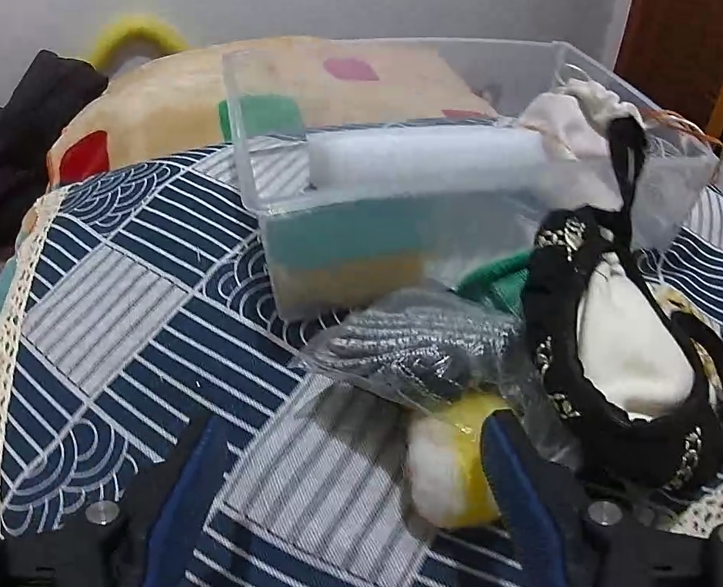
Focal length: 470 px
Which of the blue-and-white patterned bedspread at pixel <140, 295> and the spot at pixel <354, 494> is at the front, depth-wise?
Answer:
the spot at pixel <354, 494>
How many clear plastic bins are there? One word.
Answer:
One
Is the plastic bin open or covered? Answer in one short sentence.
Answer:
The plastic bin is open at the top.
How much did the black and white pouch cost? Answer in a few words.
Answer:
Can't tell from the photo.
